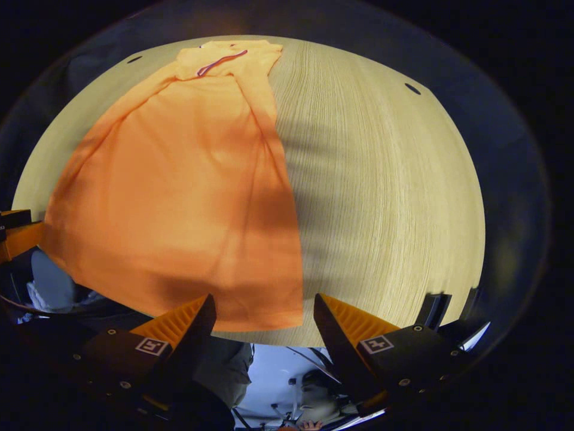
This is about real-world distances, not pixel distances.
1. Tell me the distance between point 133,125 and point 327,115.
25.5 cm
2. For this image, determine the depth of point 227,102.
18.8 cm
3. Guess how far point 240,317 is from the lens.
14.2 cm
